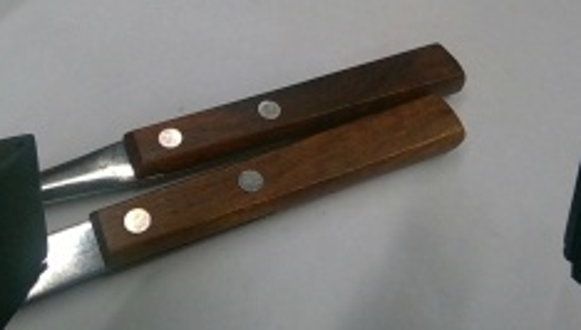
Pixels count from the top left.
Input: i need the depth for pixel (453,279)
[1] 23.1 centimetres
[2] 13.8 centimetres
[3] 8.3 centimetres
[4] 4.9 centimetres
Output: [2] 13.8 centimetres
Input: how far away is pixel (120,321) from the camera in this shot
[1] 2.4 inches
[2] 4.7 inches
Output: [2] 4.7 inches
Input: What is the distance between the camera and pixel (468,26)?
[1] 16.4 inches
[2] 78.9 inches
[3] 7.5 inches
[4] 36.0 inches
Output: [3] 7.5 inches
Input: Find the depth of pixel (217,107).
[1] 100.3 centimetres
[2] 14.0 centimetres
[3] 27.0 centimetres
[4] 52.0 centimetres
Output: [2] 14.0 centimetres
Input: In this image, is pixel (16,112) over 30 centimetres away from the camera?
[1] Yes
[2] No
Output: [2] No
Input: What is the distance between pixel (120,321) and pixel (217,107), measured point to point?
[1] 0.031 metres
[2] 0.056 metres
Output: [2] 0.056 metres
